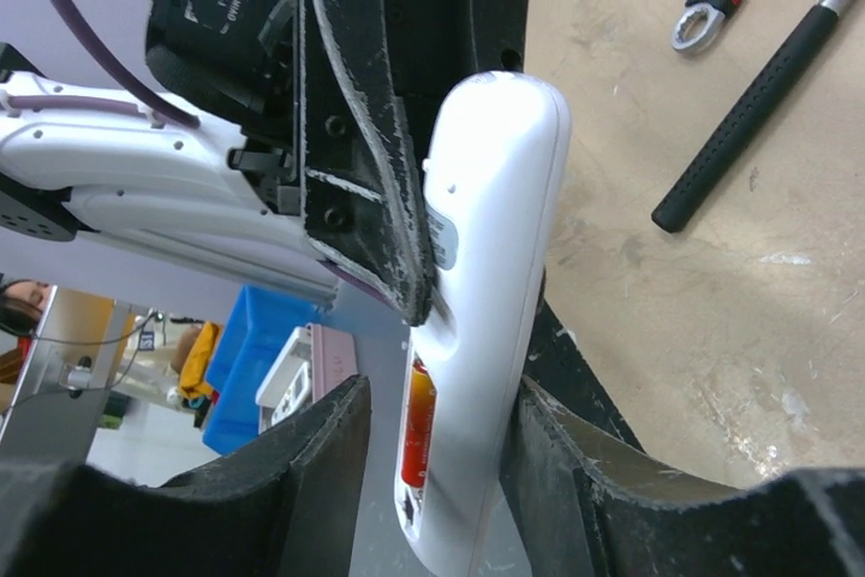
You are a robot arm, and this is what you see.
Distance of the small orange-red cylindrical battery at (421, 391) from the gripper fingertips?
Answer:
The gap is 0.9 centimeters.
